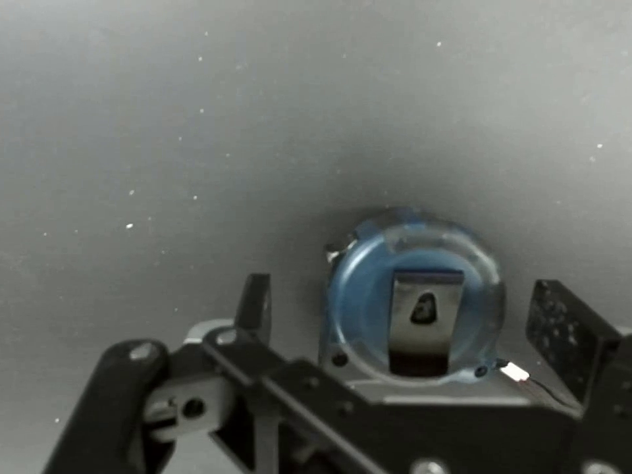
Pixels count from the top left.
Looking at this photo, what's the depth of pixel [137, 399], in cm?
9.2
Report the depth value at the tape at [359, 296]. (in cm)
16.0
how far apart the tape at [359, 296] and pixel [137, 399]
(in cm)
8.5
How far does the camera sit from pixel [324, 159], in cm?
17.8
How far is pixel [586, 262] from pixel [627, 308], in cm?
2.7
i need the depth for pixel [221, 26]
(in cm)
16.7
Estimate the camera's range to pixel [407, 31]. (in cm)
16.6
